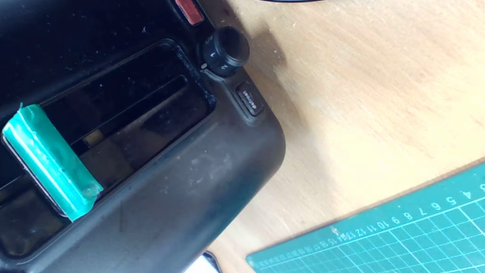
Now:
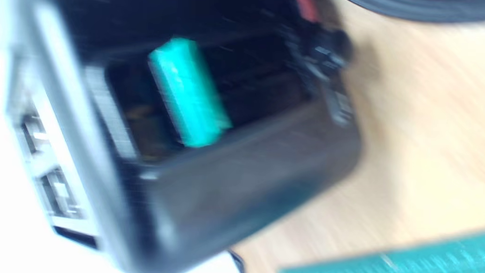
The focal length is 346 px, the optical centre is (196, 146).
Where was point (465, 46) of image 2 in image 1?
[357, 13]
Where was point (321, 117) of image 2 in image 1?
[229, 124]
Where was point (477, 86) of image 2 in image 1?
[379, 52]
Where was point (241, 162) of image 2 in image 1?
[149, 209]
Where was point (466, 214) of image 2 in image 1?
[398, 179]
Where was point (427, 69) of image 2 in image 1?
[325, 44]
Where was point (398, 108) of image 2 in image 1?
[308, 88]
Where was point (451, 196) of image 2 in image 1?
[379, 164]
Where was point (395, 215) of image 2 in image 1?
[332, 190]
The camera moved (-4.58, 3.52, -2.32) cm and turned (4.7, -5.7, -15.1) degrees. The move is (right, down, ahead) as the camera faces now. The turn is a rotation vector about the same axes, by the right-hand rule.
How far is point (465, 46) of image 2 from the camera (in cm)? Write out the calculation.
In image 1: (357, 13)
Lens distortion: small
With the camera's turn undone = (357, 13) rotated by (-4.7, 5.7, 15.1) degrees = (423, 90)
Disparity in y = 90 - 46 = 44 px
Pixels from centre = 90 - 146 = -56 px
Depth = (focal length · move down - pixels from centre · move ahead) / disparity = (346 · 3.52 - (-56) · (-2.32)) / 44 = (1217.92 - 129.92) / 44 = 1088 / 44 = 24.7 cm
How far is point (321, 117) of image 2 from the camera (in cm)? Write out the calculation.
In image 1: (229, 124)
Lens distortion: small
With the camera's turn undone = (229, 124) rotated by (-4.7, 5.7, 15.1) degrees = (265, 166)
Disparity in x = 265 - 321 = -56 px
Pixels from centre = 265 - 196 = 69 px
Depth = (focal length · move right - pixels from centre · move ahead) / disparity = (346 · (-4.58) - 69 · (-2.32)) / (-56) = (-1584.68 - (-160.08)) / (-56) = -1424.6 / (-56) = 25.4 cm
